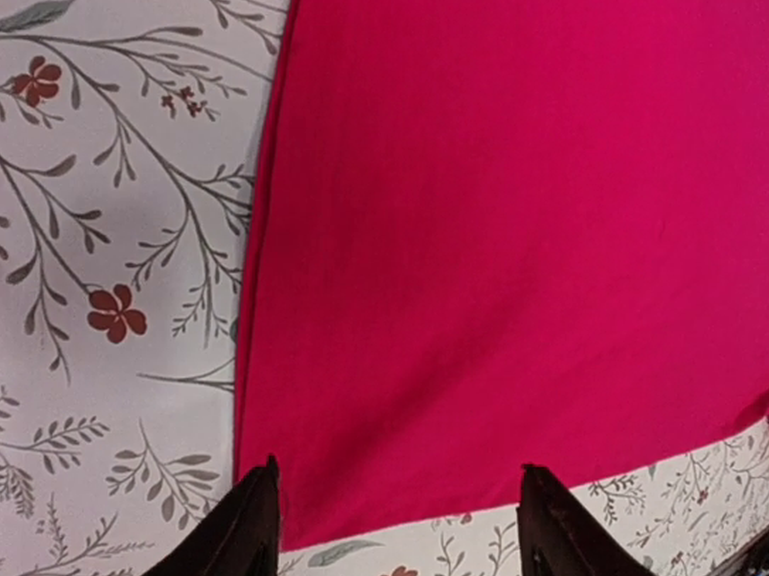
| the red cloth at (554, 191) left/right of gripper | right |
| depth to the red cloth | 19.4 centimeters |
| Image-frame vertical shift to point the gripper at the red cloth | up |
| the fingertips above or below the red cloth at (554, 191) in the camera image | below |
